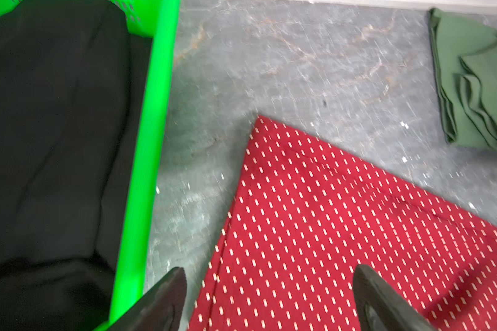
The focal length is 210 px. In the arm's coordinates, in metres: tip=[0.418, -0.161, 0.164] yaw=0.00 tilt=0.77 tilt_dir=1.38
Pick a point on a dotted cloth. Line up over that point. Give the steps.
Dotted cloth: pixel (323, 214)
Spot straight below the gripper: (248, 252)
Offset right in the picture ≈ 0.088 m
Offset up in the picture ≈ 0.038 m
Picture right, in the arm's axes = (cos(yaw), sin(yaw)) = (cos(0.00), sin(0.00)) = (1.000, 0.000)
Picture up, in the arm's axes = (-sin(yaw), cos(yaw)) = (0.000, 1.000)
Move = offset right × picture right + offset up × picture up = 0.088 × (1.000, 0.000) + 0.038 × (0.000, 1.000) = (0.088, 0.038) m
Goal = tip + move = (0.418, -0.161) + (0.088, 0.038) = (0.506, -0.123) m
Distance to move = √(0.088² + 0.038²) = 0.096 m
Lined up already (within 0.02 m)? 0.096 ≥ 0.02, so no
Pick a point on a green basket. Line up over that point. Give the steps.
Green basket: pixel (149, 6)
Spot straight below the gripper: (248, 252)
Offset right in the picture ≈ -0.123 m
Offset up in the picture ≈ 0.250 m
Picture right, in the arm's axes = (cos(yaw), sin(yaw)) = (cos(0.00), sin(0.00)) = (1.000, 0.000)
Picture up, in the arm's axes = (-sin(yaw), cos(yaw)) = (0.000, 1.000)
Move = offset right × picture right + offset up × picture up = -0.123 × (1.000, 0.000) + 0.250 × (0.000, 1.000) = (-0.123, 0.250) m
Goal = tip + move = (0.418, -0.161) + (-0.123, 0.250) = (0.295, 0.089) m
Distance to move = √((-0.123)² + 0.250²) = 0.279 m
Lined up already (within 0.02 m)? 0.279 ≥ 0.02, so no
